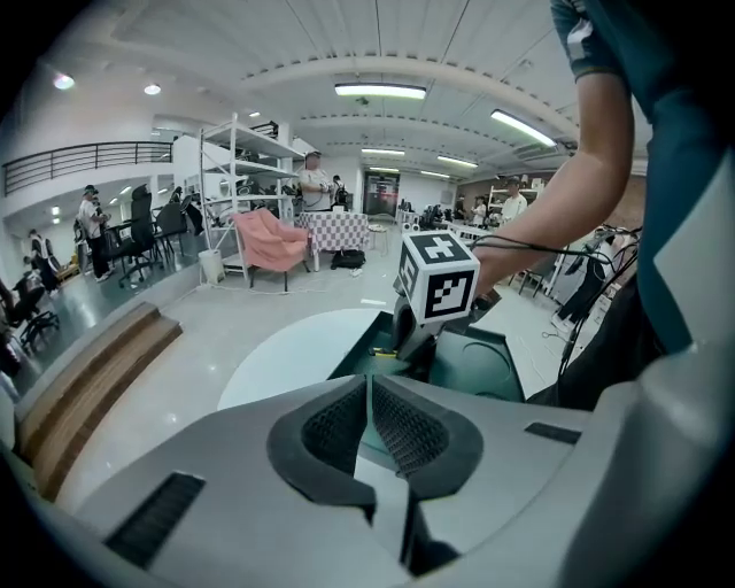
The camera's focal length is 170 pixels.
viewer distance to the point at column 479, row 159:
4.45 m.
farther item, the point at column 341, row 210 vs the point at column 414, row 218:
The point at column 414, row 218.
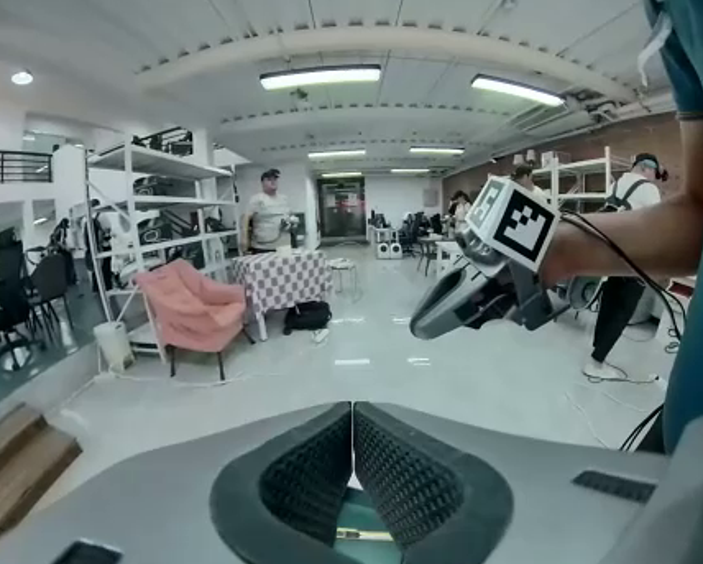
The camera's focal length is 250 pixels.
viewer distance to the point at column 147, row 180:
2.18 m.
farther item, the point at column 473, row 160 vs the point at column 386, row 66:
The point at column 473, row 160.
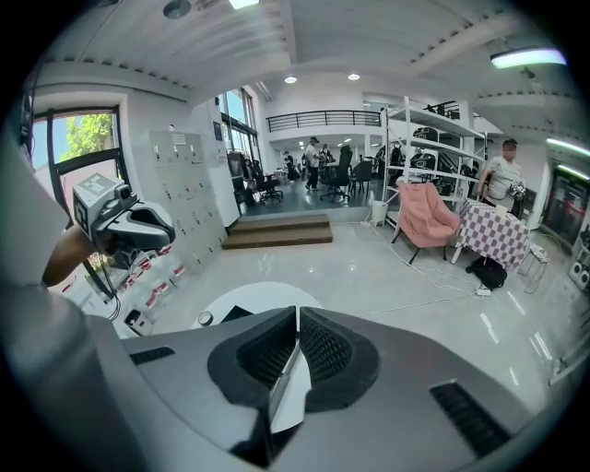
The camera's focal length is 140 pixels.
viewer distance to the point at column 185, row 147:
1.50 m.
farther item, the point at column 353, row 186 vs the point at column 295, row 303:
The point at column 353, row 186.
